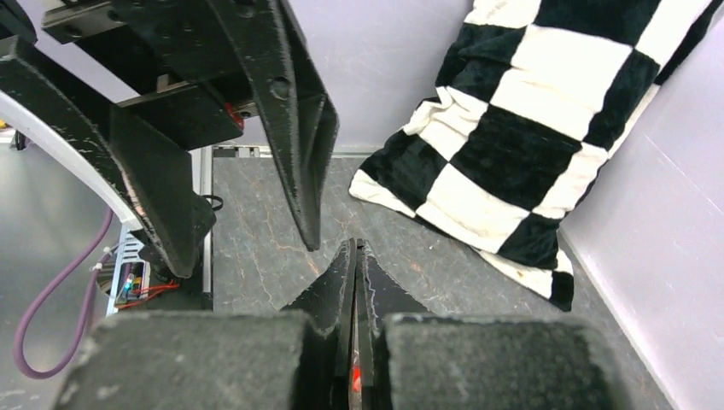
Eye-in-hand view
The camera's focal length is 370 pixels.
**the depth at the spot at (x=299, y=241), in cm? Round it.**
62

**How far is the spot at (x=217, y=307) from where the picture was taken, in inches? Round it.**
21

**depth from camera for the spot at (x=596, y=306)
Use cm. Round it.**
69

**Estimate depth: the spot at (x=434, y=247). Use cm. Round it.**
68

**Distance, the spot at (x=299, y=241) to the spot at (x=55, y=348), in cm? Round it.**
34

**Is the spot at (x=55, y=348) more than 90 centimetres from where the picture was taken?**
No

